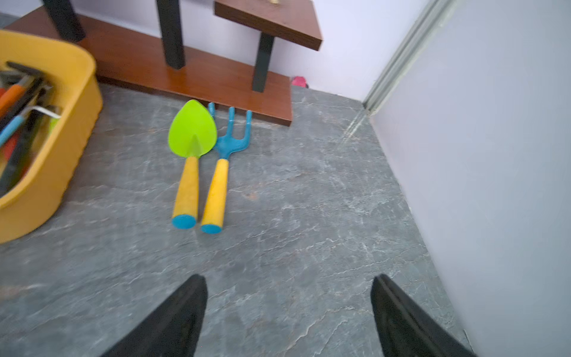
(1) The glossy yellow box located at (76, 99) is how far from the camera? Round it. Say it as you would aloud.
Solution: twenty-one centimetres
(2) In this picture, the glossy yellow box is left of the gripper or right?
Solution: left
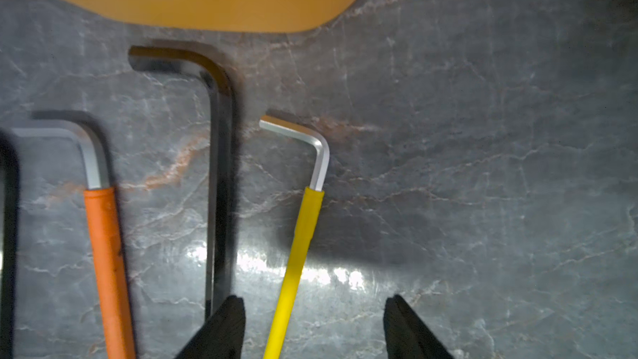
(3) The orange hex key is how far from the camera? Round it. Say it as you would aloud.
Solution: twelve centimetres
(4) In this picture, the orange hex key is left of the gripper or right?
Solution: left
